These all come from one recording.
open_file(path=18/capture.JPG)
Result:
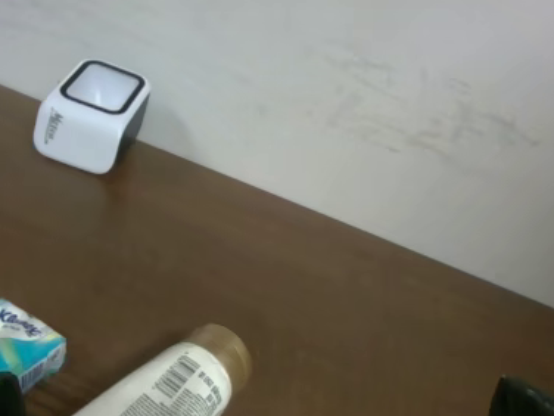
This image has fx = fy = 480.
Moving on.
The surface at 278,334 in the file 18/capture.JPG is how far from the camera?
0.392 m.
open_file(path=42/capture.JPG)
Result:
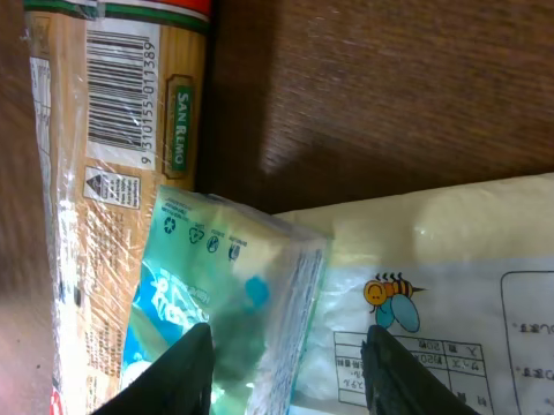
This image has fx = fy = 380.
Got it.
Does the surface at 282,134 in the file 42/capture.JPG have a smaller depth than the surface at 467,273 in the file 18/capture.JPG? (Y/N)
Y.
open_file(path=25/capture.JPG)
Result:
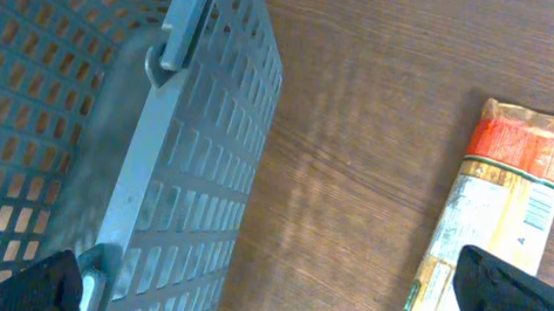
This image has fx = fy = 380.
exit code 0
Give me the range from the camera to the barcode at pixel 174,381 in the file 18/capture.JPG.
0.254 m.
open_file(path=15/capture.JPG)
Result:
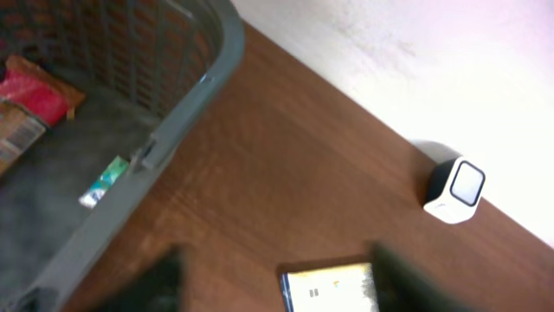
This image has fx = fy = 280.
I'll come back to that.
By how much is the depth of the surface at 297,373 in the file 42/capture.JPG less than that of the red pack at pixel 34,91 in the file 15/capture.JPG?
0.238 m.
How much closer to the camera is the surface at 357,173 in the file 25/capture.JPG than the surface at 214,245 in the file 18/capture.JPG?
0.063 m.
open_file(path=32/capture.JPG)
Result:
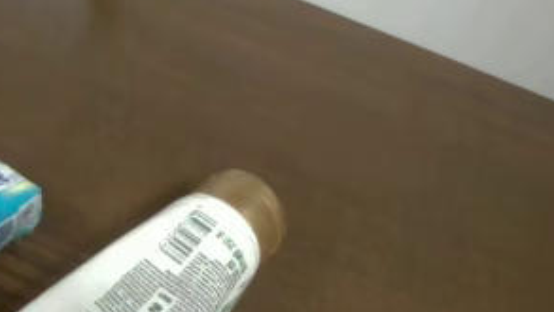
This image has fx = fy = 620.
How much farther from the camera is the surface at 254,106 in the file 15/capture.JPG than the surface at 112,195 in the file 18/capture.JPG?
0.079 m.
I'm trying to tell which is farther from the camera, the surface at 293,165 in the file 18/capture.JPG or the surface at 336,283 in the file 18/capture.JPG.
The surface at 293,165 in the file 18/capture.JPG.
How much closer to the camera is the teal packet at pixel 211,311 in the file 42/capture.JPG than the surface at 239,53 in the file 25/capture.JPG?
0.170 m.
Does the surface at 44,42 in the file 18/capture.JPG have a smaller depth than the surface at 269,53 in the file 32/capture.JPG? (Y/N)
N.
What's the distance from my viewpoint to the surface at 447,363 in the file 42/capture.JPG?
0.091 m.
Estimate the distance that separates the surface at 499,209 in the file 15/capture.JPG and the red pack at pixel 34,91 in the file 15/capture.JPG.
0.980 m.
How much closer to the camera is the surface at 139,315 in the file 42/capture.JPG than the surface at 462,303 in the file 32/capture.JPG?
0.242 m.
